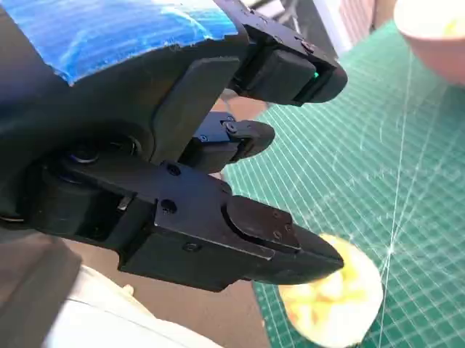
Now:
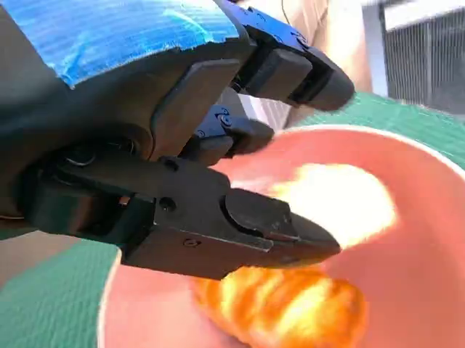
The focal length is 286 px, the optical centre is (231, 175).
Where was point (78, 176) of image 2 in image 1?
on the gripper
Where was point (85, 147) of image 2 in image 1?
on the gripper
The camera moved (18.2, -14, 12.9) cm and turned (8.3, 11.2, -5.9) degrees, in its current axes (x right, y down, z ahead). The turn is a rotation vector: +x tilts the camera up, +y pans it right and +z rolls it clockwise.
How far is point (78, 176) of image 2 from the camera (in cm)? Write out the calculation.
Match in image 1: it moves with the camera, so can't triangulate
Estimated depth ≈ 5.9 cm
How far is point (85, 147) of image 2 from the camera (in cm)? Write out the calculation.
Match in image 1: it moves with the camera, so can't triangulate
Estimated depth ≈ 6.3 cm
